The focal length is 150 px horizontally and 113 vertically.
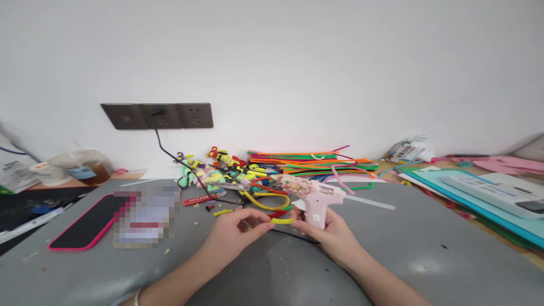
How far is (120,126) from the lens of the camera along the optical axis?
30.7 cm

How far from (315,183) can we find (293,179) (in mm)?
32

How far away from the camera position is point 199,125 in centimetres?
36.7

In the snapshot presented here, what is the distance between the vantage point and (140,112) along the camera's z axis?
1.001ft

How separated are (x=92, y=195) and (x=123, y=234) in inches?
8.17

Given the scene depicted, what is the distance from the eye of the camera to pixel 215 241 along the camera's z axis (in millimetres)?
192

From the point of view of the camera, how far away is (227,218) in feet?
0.694

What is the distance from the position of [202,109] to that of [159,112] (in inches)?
3.98

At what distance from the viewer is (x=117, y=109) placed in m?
0.286

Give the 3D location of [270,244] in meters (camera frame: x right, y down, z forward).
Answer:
(-0.005, 0.217, 0.260)

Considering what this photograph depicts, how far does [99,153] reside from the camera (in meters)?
0.342

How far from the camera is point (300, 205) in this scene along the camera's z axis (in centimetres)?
25.6

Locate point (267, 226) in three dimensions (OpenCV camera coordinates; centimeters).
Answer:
(-1.0, 15.0, 22.7)

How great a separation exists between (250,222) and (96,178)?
491mm

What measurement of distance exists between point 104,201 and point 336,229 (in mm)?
482

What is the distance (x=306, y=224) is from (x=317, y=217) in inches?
0.86

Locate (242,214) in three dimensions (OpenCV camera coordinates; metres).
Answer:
(-0.048, 0.131, 0.228)

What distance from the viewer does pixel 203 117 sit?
36.0 cm
